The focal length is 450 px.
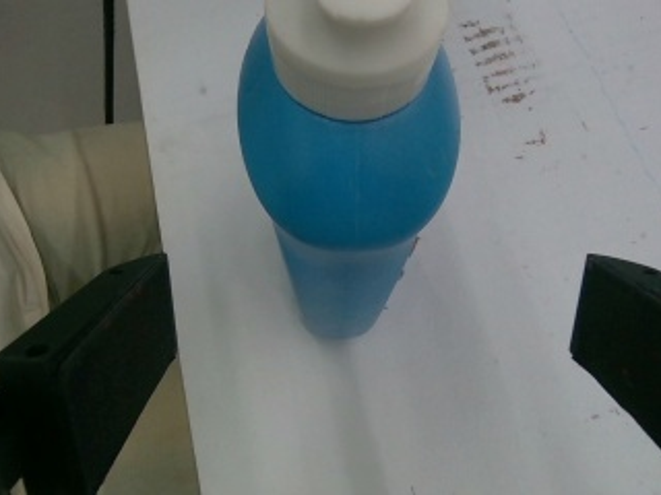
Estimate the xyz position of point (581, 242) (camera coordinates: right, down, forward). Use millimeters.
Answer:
(149, -3, 266)

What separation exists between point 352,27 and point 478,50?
0.279 metres

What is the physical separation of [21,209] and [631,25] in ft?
1.632

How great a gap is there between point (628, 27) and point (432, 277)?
23.9 centimetres

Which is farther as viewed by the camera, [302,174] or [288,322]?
[288,322]

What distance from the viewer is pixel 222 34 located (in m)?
0.311

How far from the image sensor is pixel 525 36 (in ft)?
1.026

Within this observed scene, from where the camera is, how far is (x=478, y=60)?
305mm

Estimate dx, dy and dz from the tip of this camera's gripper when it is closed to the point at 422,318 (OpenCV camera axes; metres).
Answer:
(0.043, 0.033, 0.138)

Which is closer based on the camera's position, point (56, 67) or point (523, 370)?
point (523, 370)

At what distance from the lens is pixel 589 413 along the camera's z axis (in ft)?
0.774

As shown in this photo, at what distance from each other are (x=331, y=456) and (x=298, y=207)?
173mm

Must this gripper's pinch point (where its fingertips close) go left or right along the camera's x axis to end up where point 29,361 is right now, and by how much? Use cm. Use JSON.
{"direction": "left", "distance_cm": 4.7}

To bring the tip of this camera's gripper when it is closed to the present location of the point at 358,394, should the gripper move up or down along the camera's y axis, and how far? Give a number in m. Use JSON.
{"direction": "down", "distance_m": 0.072}

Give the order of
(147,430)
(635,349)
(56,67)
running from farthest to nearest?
1. (56,67)
2. (147,430)
3. (635,349)

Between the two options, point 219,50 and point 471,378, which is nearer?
point 471,378

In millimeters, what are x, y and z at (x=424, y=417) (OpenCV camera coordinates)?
(49, 89, 234)

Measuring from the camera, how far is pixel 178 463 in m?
0.344

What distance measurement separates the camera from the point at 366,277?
13.0cm

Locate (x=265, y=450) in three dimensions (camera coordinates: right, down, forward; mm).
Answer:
(-33, 103, 227)

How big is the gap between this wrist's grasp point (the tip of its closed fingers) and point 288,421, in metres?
0.149

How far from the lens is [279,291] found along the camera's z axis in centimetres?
25.5

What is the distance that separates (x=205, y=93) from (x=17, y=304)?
22.5 centimetres

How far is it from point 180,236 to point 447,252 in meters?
0.157

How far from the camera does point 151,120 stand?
0.290 metres

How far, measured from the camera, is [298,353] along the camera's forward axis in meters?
0.244

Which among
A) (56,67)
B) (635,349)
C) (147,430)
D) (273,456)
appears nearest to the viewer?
(635,349)
